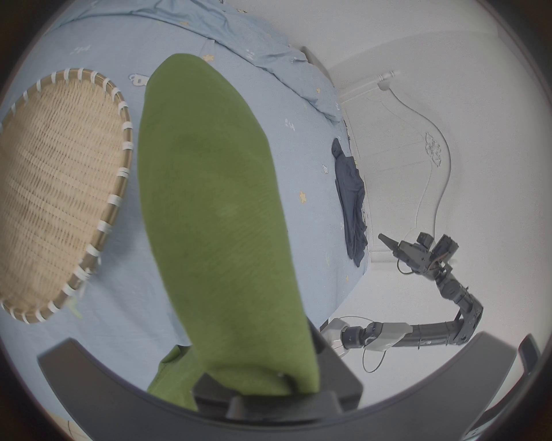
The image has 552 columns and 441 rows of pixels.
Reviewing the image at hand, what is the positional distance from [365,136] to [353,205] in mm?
598

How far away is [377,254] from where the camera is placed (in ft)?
2.880

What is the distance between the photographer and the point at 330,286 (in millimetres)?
494

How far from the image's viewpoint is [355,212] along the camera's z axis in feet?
2.484

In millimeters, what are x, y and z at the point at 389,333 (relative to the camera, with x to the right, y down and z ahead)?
(360, 355, 323)

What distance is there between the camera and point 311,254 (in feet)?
1.385

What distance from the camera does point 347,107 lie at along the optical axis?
0.965 m

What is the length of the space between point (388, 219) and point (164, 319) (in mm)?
1133

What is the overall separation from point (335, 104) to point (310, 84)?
0.255m

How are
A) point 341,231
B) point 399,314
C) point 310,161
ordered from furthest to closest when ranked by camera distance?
point 399,314 > point 341,231 > point 310,161

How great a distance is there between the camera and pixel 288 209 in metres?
0.370

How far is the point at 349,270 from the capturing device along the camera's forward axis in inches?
25.00

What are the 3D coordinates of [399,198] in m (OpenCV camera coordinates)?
(0.792, -0.139, 0.774)

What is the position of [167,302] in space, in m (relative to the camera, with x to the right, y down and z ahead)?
(-0.150, 0.114, 0.162)

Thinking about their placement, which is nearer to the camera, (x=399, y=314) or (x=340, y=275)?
(x=340, y=275)

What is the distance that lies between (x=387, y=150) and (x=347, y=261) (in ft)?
2.657

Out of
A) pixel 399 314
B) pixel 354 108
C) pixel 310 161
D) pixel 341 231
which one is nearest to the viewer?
pixel 310 161

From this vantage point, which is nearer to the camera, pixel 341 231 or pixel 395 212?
pixel 341 231

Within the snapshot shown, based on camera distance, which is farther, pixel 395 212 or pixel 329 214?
pixel 395 212

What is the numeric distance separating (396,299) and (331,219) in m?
0.835

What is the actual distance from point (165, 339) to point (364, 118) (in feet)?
4.781

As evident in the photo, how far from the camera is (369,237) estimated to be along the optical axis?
922 millimetres

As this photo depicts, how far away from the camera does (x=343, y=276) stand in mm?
587
